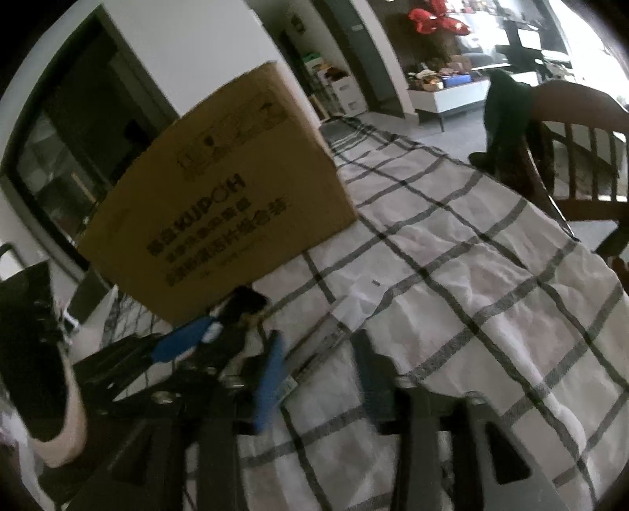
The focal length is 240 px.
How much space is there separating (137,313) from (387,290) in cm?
40.9

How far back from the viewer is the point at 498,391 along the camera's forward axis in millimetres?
82

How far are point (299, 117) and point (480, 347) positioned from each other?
0.17 meters

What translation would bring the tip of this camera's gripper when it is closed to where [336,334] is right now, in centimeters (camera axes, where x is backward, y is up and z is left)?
(-0.6, 0.0, -0.9)

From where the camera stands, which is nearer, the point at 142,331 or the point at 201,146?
the point at 201,146

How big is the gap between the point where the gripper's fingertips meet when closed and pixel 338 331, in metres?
0.01

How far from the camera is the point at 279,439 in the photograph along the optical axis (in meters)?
0.12

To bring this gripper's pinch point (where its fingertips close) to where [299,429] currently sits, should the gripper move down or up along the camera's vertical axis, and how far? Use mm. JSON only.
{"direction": "down", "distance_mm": 55}

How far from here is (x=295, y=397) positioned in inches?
5.23

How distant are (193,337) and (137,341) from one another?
0.04 m

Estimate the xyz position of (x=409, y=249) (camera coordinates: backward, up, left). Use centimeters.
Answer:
(-16.4, 1.5, -6.4)

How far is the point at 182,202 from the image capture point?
0.494 ft

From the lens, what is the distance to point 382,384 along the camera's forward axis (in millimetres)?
77

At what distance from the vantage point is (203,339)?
14.5cm

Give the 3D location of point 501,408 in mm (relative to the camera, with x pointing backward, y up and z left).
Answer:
(-76, -65, -86)

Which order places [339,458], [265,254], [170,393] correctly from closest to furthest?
[170,393] → [339,458] → [265,254]

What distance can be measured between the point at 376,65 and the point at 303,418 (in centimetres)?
302.9

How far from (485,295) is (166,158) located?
8.50 inches

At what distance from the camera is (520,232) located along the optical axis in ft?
0.40

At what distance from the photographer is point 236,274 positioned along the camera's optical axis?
211mm

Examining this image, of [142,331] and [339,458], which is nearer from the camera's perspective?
[339,458]

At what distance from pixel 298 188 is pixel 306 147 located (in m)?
0.03

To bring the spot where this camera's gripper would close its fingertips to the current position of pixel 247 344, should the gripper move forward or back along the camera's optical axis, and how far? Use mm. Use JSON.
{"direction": "forward", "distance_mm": 47}

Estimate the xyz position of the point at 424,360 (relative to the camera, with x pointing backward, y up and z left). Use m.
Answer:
(-0.114, -0.047, -0.056)

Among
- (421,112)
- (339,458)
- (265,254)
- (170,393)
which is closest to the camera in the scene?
(170,393)

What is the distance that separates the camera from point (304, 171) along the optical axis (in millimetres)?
163

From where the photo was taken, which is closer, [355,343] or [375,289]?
[355,343]
